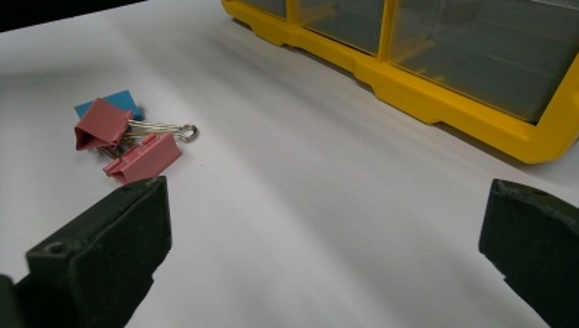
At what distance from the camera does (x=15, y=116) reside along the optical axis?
0.933ft

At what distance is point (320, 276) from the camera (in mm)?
153

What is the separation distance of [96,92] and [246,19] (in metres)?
0.183

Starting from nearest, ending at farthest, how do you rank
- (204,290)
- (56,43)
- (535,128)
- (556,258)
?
(556,258), (204,290), (535,128), (56,43)

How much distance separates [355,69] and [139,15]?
37.2 cm

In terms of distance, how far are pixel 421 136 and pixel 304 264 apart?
12.5 centimetres

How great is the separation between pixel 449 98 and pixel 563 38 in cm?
6.5

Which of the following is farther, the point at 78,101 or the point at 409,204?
the point at 78,101

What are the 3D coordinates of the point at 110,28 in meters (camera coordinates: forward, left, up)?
(0.437, 0.245, 0.186)

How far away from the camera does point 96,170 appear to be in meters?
0.222

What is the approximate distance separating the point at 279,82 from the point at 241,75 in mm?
42

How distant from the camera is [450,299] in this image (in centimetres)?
13.9

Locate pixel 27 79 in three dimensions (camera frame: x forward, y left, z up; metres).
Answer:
(0.337, 0.277, 0.089)

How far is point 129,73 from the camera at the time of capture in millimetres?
327

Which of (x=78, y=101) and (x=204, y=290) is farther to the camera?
(x=78, y=101)

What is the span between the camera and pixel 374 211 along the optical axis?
0.177 metres

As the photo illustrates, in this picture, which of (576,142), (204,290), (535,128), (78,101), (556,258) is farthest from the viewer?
(78,101)

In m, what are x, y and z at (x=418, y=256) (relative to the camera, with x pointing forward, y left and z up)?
(0.155, -0.063, -0.046)

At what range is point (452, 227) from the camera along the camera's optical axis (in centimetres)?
16.5

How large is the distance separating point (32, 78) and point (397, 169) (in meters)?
0.381

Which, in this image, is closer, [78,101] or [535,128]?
[535,128]

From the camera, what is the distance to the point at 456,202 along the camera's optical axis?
17.7cm

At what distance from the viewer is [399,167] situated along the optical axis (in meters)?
0.200
